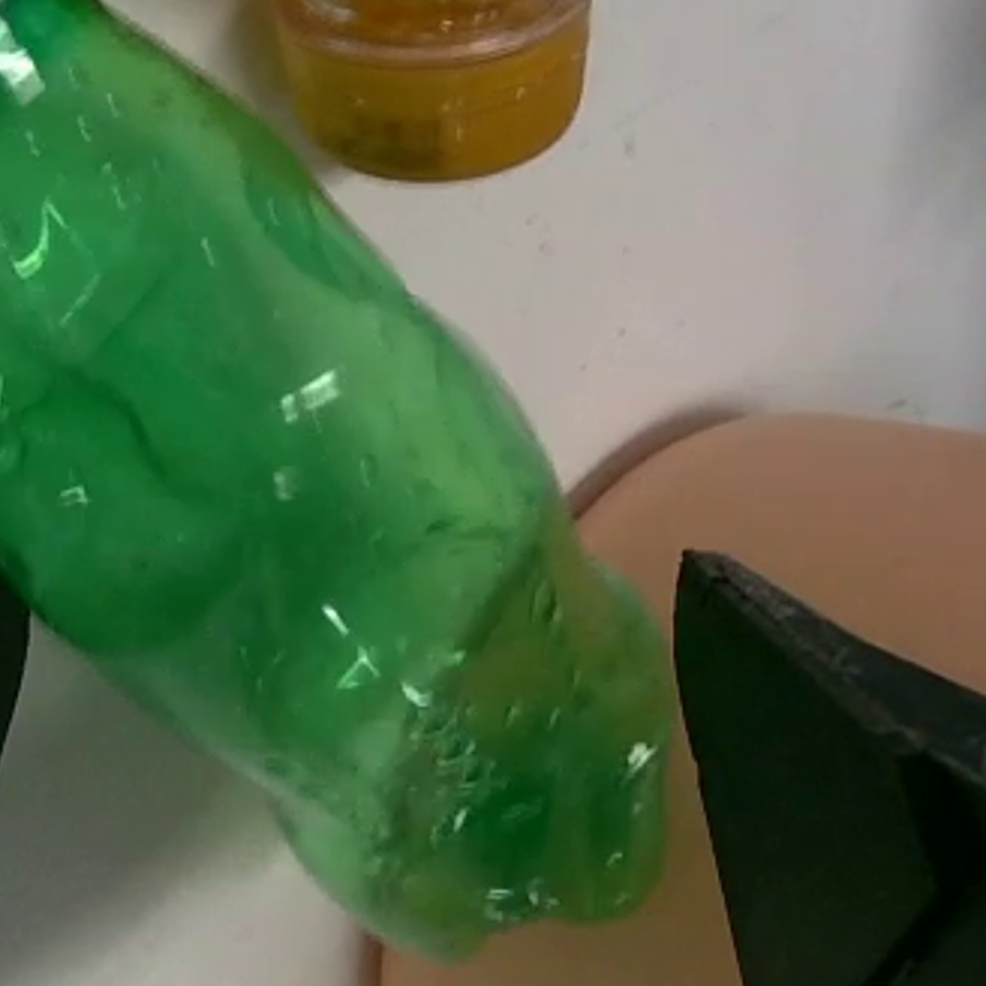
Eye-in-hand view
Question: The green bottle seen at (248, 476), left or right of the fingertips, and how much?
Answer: left: 0.8 centimetres

